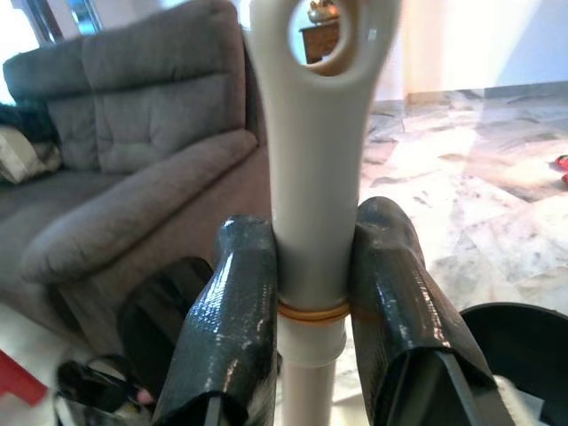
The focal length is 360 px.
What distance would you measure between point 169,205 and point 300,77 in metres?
0.858

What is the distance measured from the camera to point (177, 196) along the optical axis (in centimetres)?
88.9

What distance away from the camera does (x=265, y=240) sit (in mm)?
84

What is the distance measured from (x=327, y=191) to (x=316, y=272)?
2.1 centimetres

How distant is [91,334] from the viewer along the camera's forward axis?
0.903m

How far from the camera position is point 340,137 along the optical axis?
69 mm

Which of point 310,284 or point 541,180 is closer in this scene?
point 310,284

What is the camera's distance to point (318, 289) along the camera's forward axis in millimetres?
88

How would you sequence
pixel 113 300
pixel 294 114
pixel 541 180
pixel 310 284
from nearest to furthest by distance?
pixel 294 114, pixel 310 284, pixel 113 300, pixel 541 180

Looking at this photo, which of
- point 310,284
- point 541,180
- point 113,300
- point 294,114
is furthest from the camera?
point 541,180

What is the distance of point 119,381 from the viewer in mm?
850

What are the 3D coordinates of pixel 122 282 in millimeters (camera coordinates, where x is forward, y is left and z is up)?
(812, 366, -159)

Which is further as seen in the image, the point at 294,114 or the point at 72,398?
the point at 72,398

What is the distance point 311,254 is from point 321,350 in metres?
0.034

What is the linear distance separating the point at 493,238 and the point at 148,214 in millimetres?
1124

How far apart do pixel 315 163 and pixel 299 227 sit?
0.64 inches

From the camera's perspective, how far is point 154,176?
0.912 m

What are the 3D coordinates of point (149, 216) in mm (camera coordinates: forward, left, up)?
(840, 316, -10)

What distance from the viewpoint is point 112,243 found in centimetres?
79.4

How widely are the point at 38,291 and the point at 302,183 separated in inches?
40.29

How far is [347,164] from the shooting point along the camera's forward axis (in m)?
0.074

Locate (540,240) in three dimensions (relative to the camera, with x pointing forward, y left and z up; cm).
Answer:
(120.3, -84.5, -9.5)

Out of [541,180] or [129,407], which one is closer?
[129,407]
